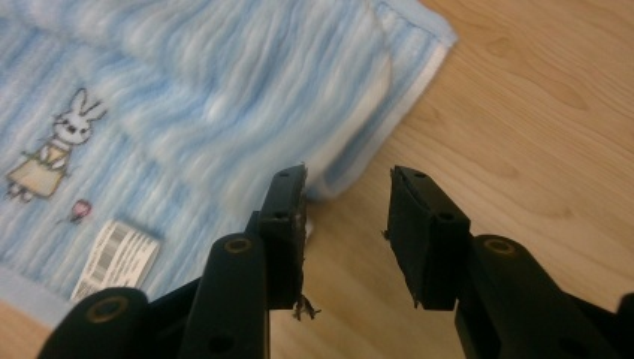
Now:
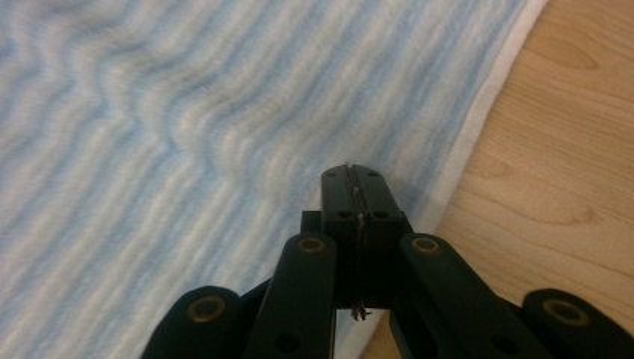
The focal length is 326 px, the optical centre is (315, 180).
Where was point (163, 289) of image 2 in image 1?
hidden
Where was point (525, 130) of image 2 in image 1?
[539, 141]
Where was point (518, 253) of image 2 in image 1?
[523, 226]
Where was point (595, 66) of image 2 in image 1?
[593, 104]
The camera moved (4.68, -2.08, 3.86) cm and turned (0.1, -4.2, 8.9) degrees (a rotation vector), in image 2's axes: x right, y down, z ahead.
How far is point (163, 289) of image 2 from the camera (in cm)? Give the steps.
In image 1: hidden, so can't triangulate
Estimated depth ≈ 12.3 cm
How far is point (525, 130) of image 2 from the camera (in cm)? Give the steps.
In image 1: (539, 141)
Lens distortion: small
With the camera's turn undone = (539, 141) rotated by (-0.1, 4.2, -8.9) degrees = (567, 101)
Parallax in x = 567 - 525 = 42 px
Pixels from centre = 567 - 315 = 252 px
Depth = (focal length · move right - pixels from centre · move ahead) / parallax = (326 · 4.68 - 252 · 3.86) / 42 = (1525.68 - 972.72) / 42 = 552.96 / 42 = 13.2 cm
